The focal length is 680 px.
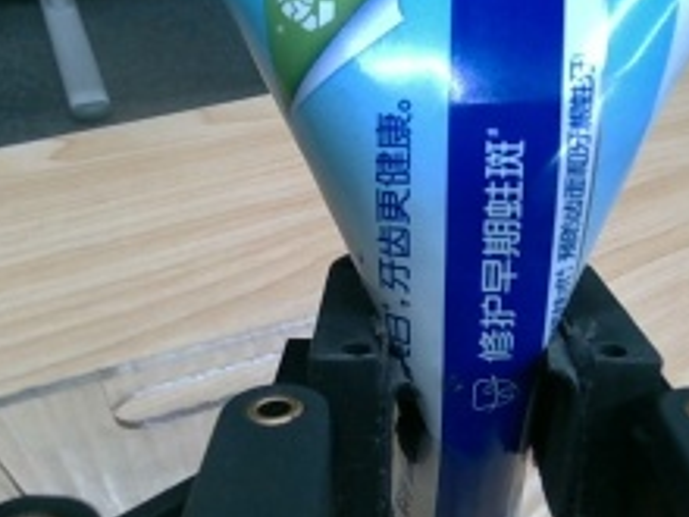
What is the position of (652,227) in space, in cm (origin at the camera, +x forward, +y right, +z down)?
(34.2, 16.0, -1.6)

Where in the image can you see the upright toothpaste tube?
(493, 189)

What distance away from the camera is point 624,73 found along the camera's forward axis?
6.9cm

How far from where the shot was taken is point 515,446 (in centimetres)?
8.8

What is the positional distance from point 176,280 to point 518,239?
23.3 centimetres

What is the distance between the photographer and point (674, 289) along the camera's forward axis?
317 mm

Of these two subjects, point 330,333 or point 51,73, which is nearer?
point 330,333

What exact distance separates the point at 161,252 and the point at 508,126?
0.248 m

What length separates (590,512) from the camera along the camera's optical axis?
7.8 centimetres

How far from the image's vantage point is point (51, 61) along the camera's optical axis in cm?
137.9

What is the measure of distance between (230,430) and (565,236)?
4.2 cm

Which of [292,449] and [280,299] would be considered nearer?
[292,449]

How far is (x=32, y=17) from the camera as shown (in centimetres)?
145.8

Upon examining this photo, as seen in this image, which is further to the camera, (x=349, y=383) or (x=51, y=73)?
(x=51, y=73)

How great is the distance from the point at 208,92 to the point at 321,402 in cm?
137.4

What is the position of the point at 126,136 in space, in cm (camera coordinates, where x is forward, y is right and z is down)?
(34.2, -10.6, -6.0)

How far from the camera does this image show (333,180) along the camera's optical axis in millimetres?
78

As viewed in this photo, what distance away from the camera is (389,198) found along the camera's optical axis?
0.075m
